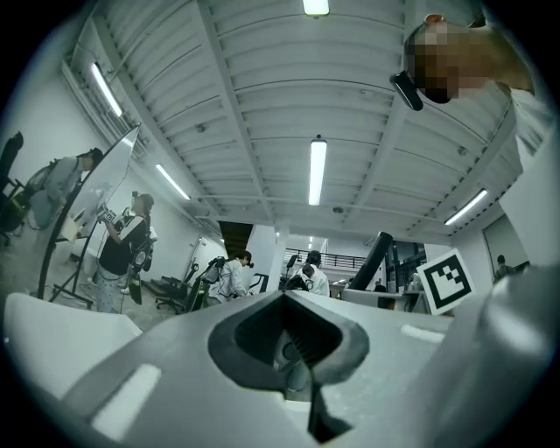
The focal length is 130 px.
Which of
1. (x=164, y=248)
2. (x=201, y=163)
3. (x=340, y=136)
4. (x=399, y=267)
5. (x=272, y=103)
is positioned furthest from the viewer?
(x=399, y=267)

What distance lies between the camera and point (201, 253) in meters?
4.22

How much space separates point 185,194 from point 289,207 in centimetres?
251.7

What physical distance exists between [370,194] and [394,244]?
5683mm

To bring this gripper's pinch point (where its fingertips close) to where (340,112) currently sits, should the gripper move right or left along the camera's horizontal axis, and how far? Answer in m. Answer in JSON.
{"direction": "right", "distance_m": 0.665}

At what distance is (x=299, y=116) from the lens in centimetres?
129.7

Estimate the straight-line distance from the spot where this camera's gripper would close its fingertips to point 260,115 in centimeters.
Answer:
190.8

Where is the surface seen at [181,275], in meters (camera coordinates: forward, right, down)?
(3.704, -3.379, 1.713)

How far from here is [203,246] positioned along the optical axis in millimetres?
4310

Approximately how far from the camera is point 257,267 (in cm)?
350.5

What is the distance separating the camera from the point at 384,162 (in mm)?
1351

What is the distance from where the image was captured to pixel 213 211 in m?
3.47

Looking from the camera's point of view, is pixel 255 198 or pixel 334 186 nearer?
pixel 334 186

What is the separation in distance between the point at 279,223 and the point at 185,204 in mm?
3001

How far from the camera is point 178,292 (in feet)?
7.39

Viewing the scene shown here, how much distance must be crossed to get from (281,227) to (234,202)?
1354 millimetres

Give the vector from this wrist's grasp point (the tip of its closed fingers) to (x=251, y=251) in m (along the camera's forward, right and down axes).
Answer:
(3.240, -0.773, 0.642)

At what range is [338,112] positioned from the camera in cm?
114.6

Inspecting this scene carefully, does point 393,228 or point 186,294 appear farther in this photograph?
point 393,228

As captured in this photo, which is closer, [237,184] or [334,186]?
[334,186]

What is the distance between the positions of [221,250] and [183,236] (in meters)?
1.58

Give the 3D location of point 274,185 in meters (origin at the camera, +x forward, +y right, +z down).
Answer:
(2.487, -0.127, -0.758)

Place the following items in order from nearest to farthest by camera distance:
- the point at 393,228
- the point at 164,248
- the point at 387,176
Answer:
the point at 387,176 < the point at 393,228 < the point at 164,248

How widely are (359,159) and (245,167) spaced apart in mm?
1847

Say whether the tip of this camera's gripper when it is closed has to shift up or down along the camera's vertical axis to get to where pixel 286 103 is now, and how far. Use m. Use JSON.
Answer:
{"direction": "up", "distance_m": 1.438}

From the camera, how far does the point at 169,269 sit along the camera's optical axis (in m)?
3.28

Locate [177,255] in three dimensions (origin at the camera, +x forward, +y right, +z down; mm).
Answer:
(3574, -3360, 977)
